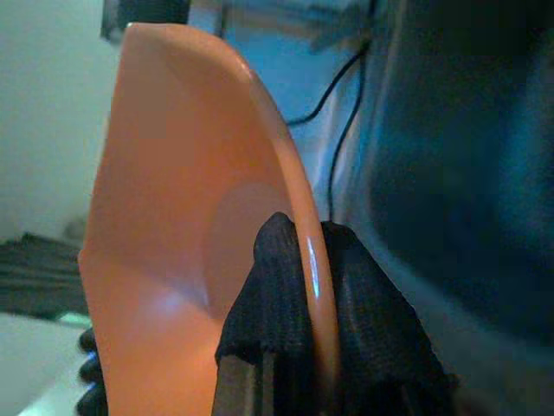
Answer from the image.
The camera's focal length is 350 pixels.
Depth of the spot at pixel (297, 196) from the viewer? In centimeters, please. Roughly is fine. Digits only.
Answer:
7
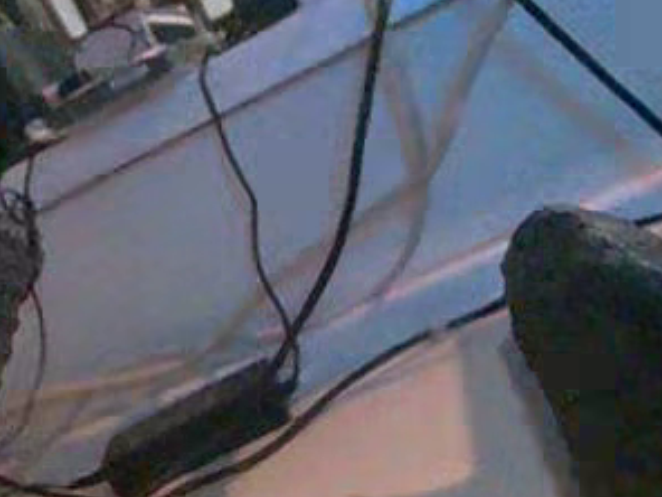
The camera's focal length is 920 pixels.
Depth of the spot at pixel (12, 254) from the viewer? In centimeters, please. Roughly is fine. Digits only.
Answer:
10
